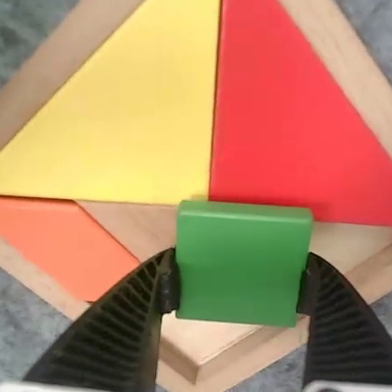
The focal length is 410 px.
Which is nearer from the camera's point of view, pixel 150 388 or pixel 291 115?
pixel 150 388

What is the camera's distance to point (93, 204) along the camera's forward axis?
5.30 inches

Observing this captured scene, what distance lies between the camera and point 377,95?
0.357ft

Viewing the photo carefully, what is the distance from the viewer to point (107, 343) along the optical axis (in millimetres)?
90

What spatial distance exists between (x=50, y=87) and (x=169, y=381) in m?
0.112

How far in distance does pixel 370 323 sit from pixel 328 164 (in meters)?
0.048

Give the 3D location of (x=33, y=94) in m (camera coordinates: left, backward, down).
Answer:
(0.047, -0.121, -0.029)

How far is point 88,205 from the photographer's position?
0.135 metres

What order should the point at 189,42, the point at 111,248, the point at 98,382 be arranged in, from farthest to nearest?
the point at 111,248 > the point at 189,42 > the point at 98,382

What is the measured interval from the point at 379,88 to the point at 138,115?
6.8cm

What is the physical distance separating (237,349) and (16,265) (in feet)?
0.280

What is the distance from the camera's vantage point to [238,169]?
4.93 inches

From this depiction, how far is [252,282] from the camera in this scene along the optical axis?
12.8cm

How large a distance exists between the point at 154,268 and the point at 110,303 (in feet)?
0.064

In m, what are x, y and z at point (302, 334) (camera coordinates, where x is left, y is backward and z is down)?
(-0.038, -0.145, 0.050)

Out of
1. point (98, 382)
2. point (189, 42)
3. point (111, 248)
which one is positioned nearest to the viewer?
point (98, 382)

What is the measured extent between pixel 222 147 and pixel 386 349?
6.9cm

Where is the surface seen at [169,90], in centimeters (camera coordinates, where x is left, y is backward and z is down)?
(0.7, -11.8, -3.0)

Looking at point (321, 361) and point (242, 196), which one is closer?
point (321, 361)

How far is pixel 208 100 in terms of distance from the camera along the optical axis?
0.118m

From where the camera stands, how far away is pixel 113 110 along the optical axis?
12.2cm

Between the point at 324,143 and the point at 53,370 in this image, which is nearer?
the point at 53,370

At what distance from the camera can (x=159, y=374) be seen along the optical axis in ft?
0.508
